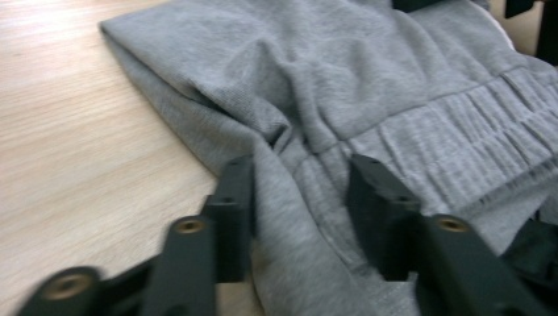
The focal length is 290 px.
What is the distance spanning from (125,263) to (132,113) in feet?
0.214

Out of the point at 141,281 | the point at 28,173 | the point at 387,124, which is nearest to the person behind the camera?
the point at 141,281

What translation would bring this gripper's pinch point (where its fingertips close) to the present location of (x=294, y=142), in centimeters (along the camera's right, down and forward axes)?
(-0.3, -1.4, 0.6)

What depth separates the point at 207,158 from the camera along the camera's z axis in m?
0.102

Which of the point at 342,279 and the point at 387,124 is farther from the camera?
the point at 387,124

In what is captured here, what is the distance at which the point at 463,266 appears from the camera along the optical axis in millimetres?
54

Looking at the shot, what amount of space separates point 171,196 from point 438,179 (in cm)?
10.7

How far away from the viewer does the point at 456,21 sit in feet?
0.624

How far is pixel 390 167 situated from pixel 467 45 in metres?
0.127

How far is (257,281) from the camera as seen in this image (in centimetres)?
8.3

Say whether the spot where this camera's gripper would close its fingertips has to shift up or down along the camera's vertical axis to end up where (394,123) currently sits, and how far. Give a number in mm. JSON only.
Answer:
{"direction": "up", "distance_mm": 24}

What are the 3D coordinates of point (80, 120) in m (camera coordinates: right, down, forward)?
(-0.084, -0.016, 0.121)

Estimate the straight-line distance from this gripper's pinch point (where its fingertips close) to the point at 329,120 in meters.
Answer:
0.027

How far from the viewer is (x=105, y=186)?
10.9 centimetres

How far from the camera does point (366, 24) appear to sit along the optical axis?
0.172m

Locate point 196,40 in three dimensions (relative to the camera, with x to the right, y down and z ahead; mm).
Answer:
(-38, -54, 131)

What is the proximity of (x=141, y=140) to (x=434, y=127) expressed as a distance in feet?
0.443

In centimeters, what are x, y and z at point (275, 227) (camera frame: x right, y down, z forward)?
(-0.1, 2.0, 8.4)

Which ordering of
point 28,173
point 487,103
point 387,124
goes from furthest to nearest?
point 487,103 → point 387,124 → point 28,173

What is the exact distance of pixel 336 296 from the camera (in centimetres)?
8.1

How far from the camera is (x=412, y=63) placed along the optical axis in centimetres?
16.5

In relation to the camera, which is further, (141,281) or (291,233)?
(291,233)

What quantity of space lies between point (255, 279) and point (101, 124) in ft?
0.308

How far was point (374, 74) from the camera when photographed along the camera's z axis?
0.147m

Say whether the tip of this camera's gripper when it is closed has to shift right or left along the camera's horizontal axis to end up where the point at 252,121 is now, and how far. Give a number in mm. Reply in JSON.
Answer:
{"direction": "left", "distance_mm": 20}

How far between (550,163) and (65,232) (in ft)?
0.676

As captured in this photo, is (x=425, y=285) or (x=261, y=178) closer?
(x=425, y=285)
